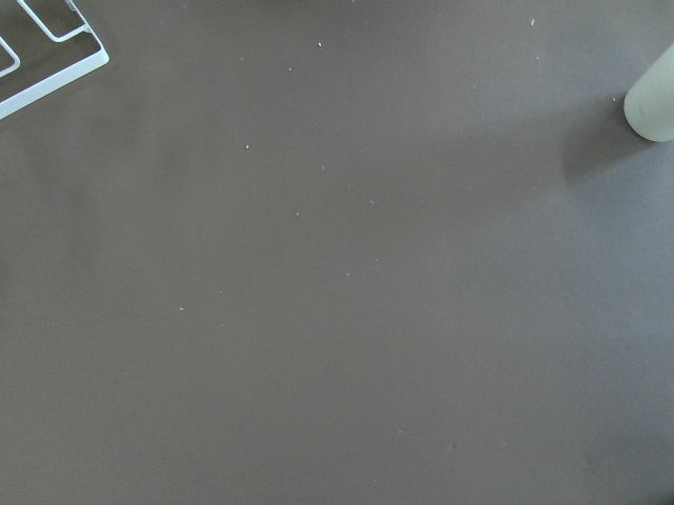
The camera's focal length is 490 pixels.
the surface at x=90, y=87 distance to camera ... 15 in
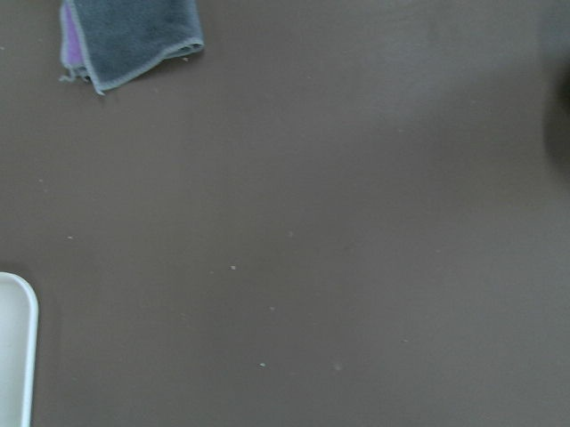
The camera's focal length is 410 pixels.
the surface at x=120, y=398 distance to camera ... 13 in
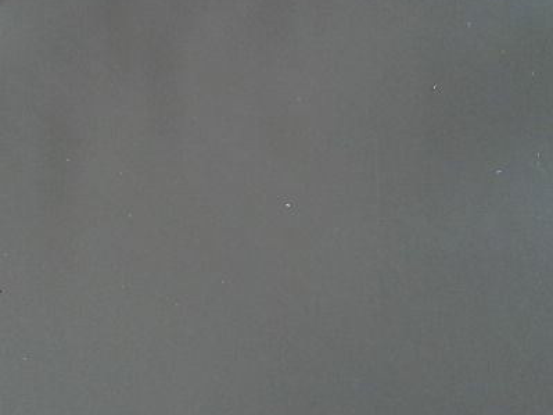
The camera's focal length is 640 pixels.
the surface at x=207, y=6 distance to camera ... 14 in
